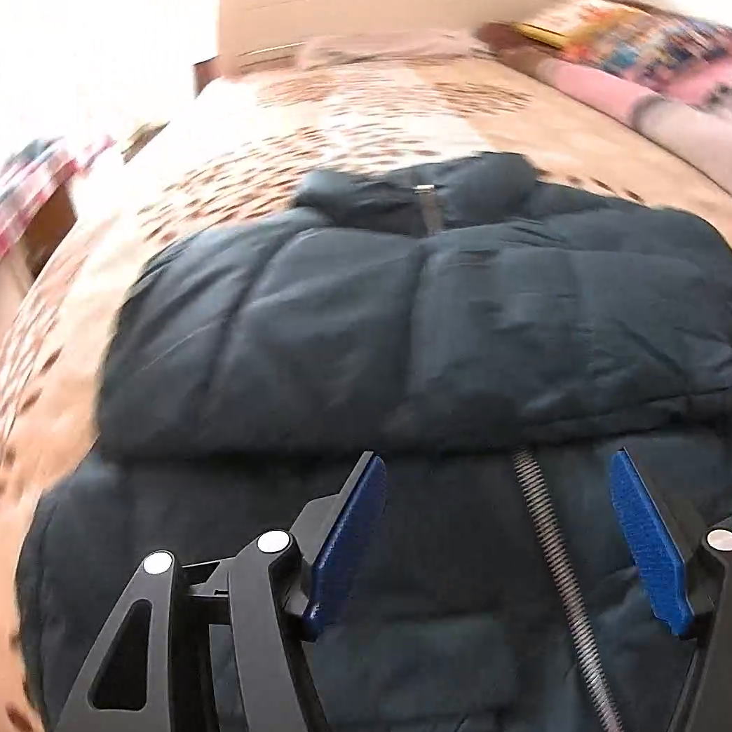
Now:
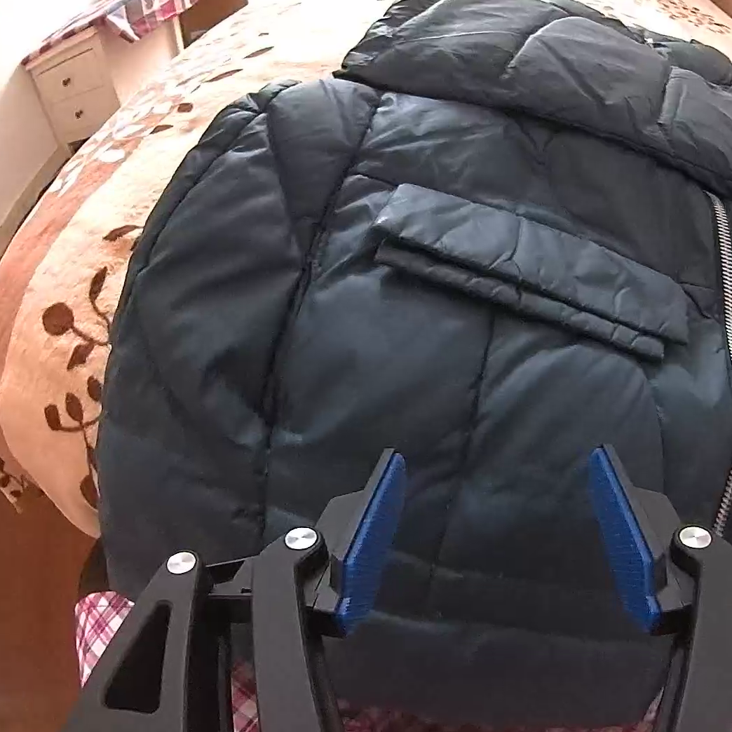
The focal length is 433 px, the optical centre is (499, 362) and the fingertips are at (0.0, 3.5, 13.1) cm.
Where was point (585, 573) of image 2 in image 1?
out of view
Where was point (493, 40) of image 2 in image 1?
[190, 353]
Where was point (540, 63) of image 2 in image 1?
[245, 370]
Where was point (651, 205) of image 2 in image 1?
[440, 523]
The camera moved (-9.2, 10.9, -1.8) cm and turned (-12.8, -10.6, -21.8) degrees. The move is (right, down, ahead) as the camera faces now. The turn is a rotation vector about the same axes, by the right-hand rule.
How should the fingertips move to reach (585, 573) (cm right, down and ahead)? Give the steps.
In image 1: out of view, so can't triangulate
Depth by eye ~ 14.0 cm
Right of the camera ~ 3.1 cm
Down from the camera ~ 7.6 cm
From the fingertips = (right, down, depth) - fingertips = (3.1, 7.6, 14.0) - (0.0, 3.5, 13.1) = (3.1, 4.1, 0.9) cm
Would closing now pinch that exact spot? no
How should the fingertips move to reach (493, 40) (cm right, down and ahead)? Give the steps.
In image 1: (190, 353)
Lens distortion: too large to triangulate
Depth by eye ~ 21.6 cm
Right of the camera ~ -0.3 cm
Down from the camera ~ -20.2 cm
From the fingertips = (right, down, depth) - fingertips = (-0.3, -20.2, 21.6) - (0.0, 3.5, 13.1) = (-0.3, -23.7, 8.5) cm
Would closing now pinch that exact spot? no
